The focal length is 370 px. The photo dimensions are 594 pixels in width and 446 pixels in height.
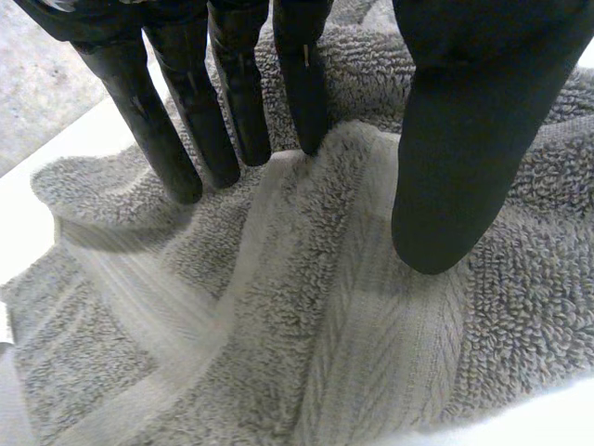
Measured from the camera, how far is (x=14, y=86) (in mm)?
580

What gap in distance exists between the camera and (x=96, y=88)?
26.64 inches

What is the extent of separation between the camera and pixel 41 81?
60.8cm

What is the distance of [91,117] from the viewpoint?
0.637 m

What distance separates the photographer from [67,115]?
642 mm

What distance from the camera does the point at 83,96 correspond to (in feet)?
2.163

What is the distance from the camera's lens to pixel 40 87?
607mm

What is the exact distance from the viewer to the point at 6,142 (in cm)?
57.9

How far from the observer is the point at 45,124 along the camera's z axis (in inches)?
24.28
